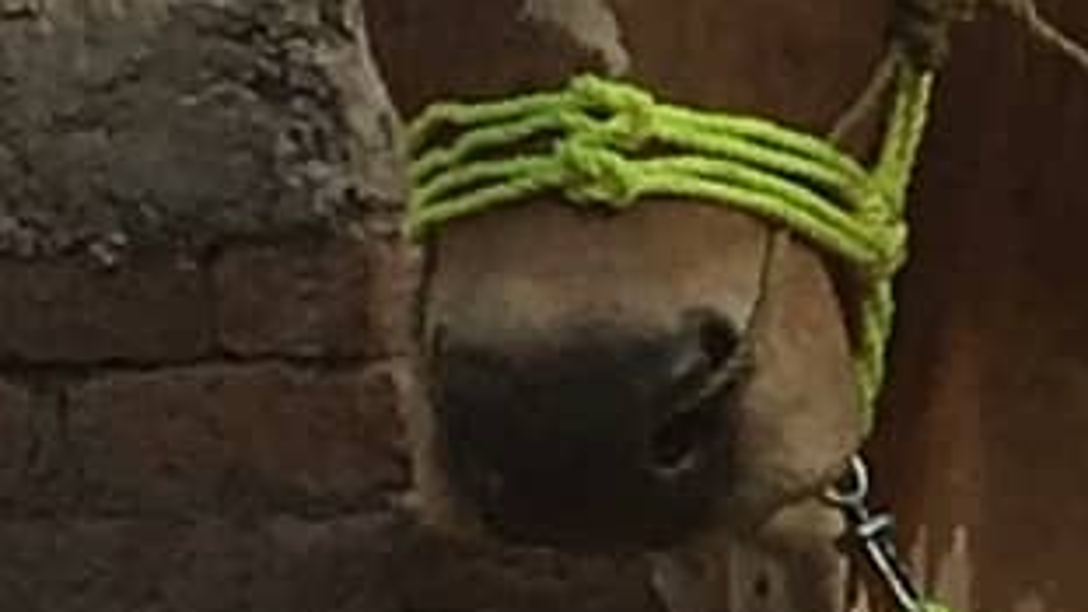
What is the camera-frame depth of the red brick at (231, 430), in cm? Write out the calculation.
Edges: (61, 432), (402, 441)
Real size parallel to the image plane: about 25.1 cm
Apparent size = sqrt((402 - 61)^2 + (441 - 432)^2) = 341 px
Focal length: about 5900 px
Depth = focal length * real size / apparent size = 5900 * 25.1 / 341 = 434.3 cm
